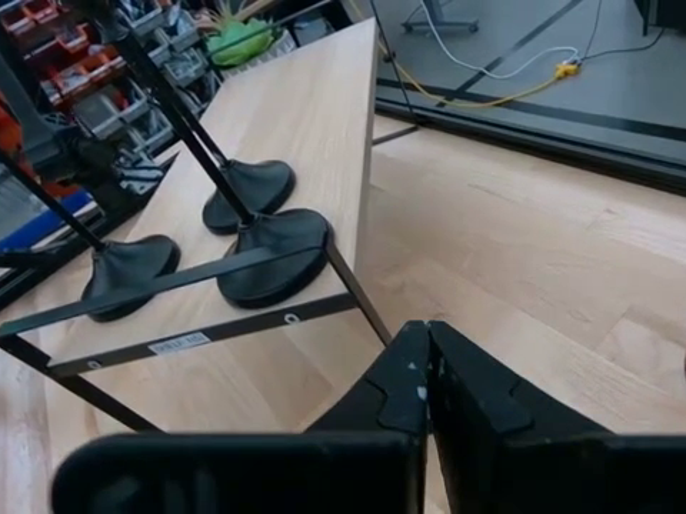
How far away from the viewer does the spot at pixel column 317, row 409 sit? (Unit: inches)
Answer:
roughly 14.1in
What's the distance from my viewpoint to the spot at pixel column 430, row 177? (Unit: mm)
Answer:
roughly 507mm
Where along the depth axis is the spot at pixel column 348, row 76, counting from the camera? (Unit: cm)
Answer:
roughly 41.7cm
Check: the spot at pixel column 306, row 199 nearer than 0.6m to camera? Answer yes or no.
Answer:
yes
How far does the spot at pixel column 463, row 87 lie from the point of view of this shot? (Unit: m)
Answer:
roughly 2.460m
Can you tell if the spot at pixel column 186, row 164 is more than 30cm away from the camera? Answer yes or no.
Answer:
yes
